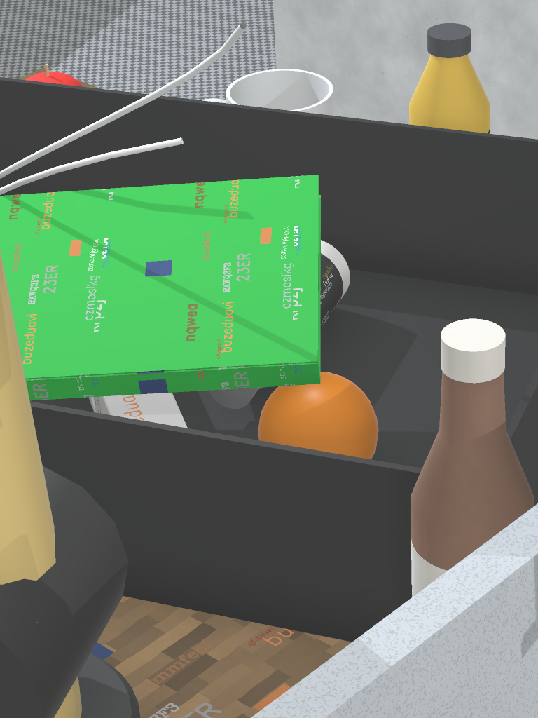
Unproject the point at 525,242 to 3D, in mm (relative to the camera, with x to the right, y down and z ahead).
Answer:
(176, -80, 1449)

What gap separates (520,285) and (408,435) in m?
0.20

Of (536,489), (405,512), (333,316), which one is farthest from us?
(333,316)

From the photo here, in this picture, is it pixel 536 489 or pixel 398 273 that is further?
pixel 398 273

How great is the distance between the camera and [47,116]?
1539 millimetres

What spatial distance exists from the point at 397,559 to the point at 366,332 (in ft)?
1.12

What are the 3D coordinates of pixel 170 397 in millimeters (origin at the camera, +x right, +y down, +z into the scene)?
(-61, 24, 1298)

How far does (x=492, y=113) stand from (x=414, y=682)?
1.22m

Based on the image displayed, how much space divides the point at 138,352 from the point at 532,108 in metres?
0.75

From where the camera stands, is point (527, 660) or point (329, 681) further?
point (527, 660)

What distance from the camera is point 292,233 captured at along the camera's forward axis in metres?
1.31

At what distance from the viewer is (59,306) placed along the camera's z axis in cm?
128.8

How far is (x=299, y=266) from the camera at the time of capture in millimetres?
1292

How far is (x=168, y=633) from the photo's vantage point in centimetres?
117.0

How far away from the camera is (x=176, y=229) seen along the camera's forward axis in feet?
4.36

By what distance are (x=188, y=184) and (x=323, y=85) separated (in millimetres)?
286

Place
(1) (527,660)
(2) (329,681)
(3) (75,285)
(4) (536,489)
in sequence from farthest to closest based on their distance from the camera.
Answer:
(3) (75,285) → (4) (536,489) → (1) (527,660) → (2) (329,681)

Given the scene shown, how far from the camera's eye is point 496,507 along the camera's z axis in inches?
39.43

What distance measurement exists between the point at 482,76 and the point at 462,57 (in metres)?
0.50

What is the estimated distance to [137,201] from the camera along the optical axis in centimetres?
135.0

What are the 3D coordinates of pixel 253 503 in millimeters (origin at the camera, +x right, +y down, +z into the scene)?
(-8, 77, 1131)

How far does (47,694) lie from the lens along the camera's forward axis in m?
0.97

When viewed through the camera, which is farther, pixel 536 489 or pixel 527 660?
pixel 536 489
